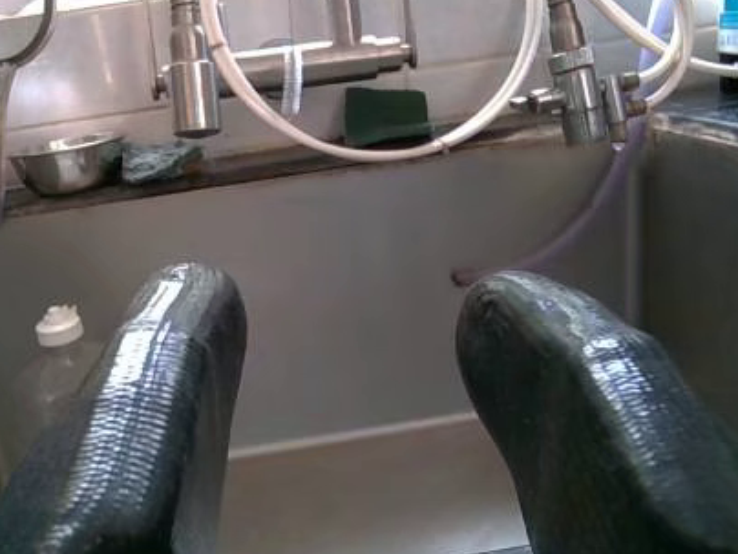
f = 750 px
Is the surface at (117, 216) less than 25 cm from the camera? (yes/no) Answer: No
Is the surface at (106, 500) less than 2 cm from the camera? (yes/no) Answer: No
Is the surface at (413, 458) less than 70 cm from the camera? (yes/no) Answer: Yes
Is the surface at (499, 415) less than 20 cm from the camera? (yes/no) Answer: Yes
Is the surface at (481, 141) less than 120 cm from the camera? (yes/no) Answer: Yes
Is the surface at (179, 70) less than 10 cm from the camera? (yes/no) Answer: No
